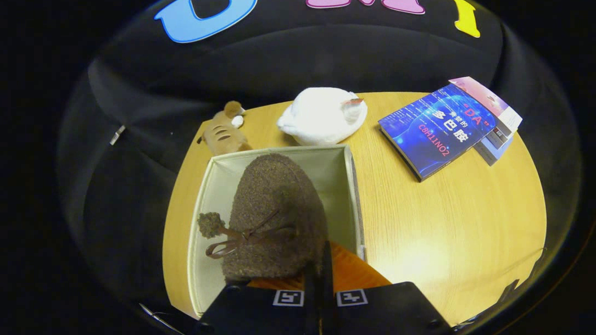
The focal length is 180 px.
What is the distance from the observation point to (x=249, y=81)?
20.78 inches

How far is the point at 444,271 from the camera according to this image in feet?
0.589

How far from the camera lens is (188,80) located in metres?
0.487

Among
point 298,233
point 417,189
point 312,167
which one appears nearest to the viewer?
point 298,233

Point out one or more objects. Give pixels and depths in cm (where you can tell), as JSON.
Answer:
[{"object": "storage box", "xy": [348, 186]}, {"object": "wooden table", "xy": [458, 224], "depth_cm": 22.1}, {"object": "blue book", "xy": [439, 131], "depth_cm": 28.2}, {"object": "small brown striped plush animal", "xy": [226, 131], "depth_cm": 47.8}, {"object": "white plush toy", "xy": [323, 115], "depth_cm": 31.8}, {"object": "brown fuzzy shoe", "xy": [271, 213], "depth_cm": 12.7}]

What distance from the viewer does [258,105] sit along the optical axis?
626 millimetres

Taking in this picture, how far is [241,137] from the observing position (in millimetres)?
477

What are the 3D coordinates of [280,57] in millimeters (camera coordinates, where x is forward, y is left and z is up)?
(450, 65, 380)

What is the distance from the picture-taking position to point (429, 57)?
14.82 inches

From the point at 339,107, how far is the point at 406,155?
0.169 m

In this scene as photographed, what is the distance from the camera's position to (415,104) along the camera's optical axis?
33.5cm

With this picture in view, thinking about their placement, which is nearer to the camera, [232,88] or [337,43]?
[337,43]

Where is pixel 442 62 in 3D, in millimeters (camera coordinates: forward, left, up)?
(377, -501, 450)

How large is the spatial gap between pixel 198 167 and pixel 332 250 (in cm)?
54.6

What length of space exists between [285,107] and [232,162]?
38.7cm

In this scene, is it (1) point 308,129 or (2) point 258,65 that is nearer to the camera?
(1) point 308,129

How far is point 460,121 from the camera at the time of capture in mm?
258

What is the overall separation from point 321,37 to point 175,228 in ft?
2.460
